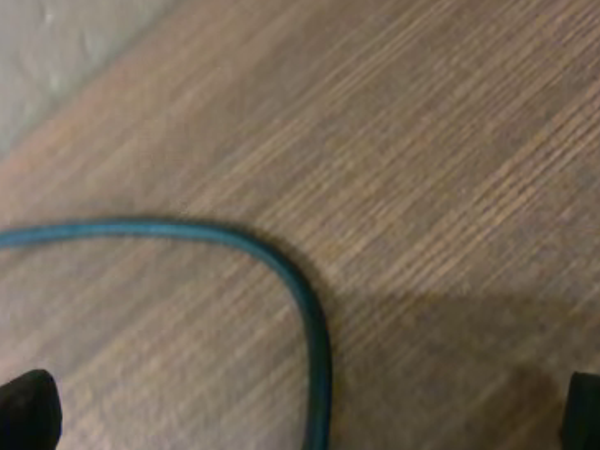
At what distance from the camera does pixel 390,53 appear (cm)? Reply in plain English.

Looks like 17.5 cm.

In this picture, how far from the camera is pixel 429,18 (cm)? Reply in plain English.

17.5 cm from the camera.

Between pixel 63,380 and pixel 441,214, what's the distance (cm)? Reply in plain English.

~12.1 cm

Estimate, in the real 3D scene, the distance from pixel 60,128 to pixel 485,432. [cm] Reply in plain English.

My estimate is 21.1 cm.

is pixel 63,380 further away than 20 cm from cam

Nope.

